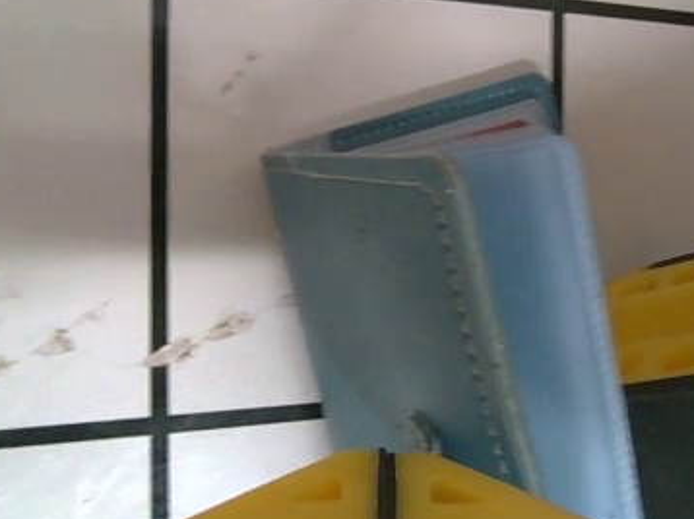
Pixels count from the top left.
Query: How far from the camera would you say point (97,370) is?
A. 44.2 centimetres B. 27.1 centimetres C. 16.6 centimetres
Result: C
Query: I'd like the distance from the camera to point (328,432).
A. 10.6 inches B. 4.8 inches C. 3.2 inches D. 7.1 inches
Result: D
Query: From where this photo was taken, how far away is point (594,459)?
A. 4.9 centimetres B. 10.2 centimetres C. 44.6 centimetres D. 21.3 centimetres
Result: B
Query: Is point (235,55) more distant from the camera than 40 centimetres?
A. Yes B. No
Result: B
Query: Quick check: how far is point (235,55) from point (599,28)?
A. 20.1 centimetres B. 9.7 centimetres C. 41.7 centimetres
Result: B
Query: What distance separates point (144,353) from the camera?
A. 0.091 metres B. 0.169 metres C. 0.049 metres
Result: B
